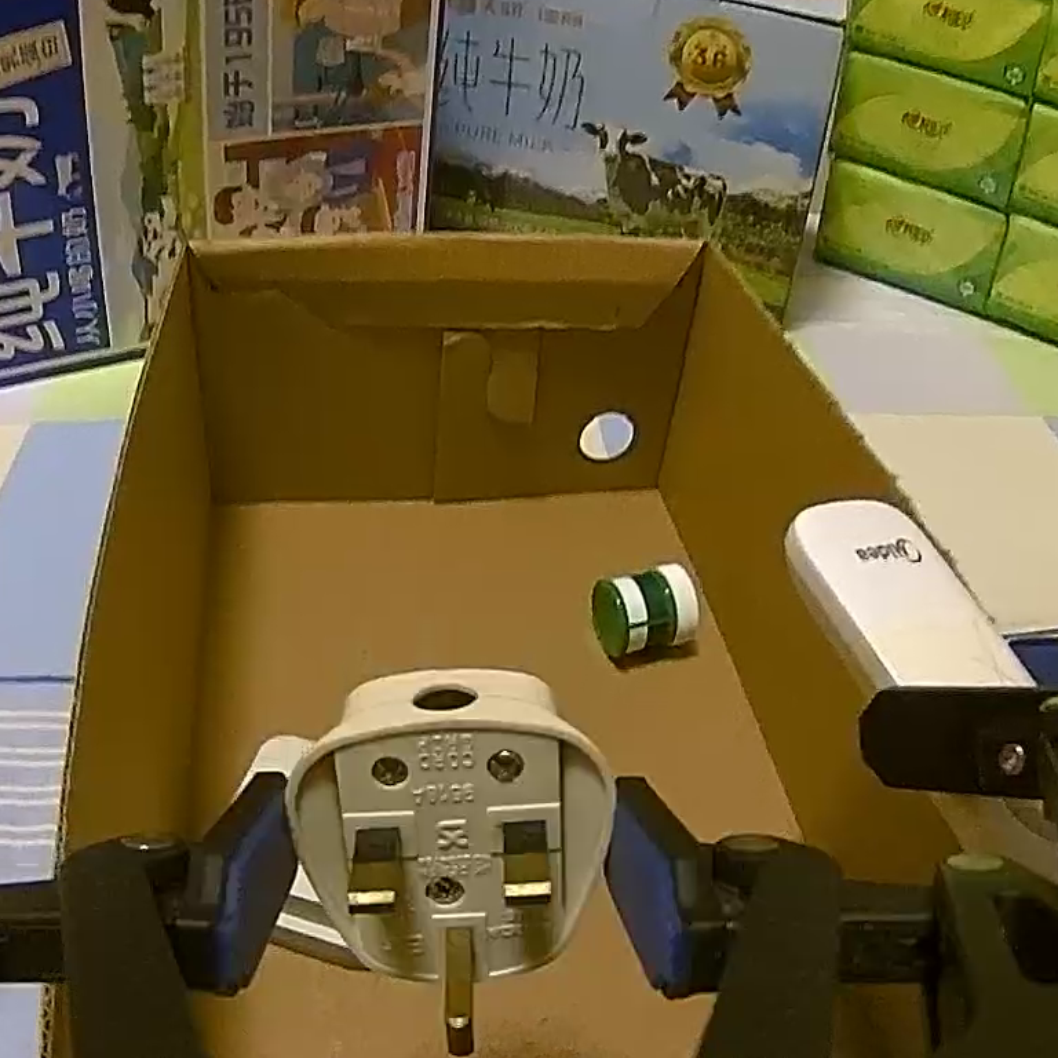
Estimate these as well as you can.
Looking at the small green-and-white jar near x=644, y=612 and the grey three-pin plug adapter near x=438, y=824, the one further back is the small green-and-white jar.
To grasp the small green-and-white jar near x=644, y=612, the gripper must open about 4.2 centimeters.
